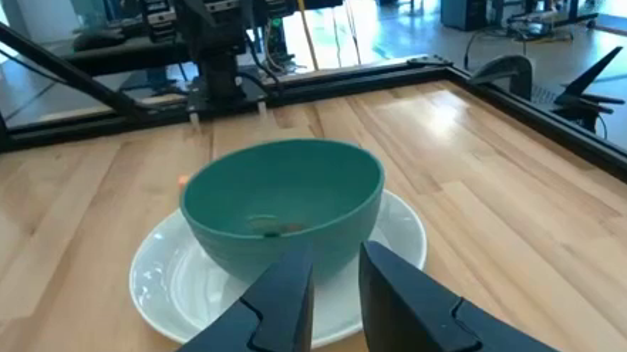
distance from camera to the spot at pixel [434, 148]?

About 549 millimeters.

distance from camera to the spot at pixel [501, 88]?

About 652 millimeters.

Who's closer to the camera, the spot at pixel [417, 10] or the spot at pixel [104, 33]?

The spot at pixel [104, 33].

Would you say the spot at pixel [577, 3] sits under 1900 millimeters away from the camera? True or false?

False.

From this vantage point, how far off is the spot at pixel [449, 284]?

About 336 millimeters.

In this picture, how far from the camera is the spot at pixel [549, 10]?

About 4387 millimeters.

